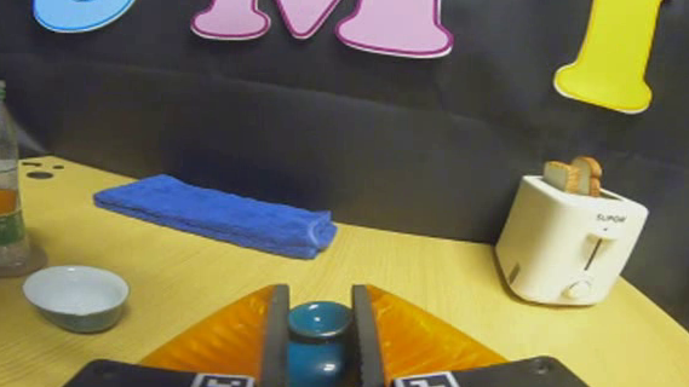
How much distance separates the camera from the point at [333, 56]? about 458mm
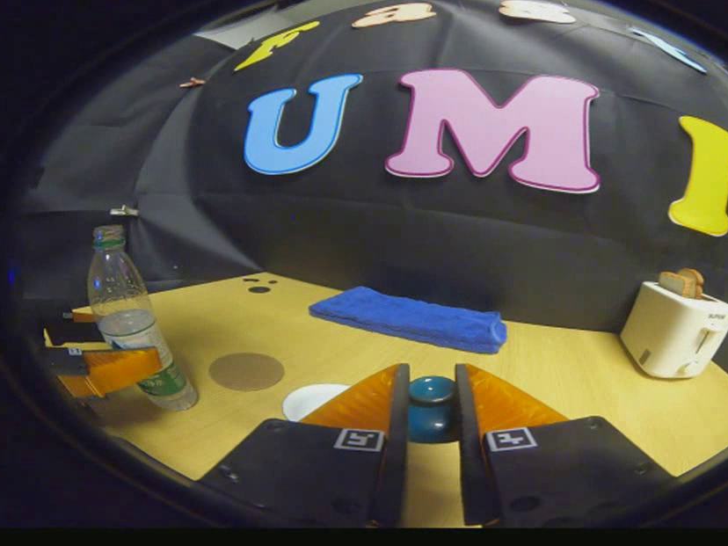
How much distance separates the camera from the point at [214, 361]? about 301mm
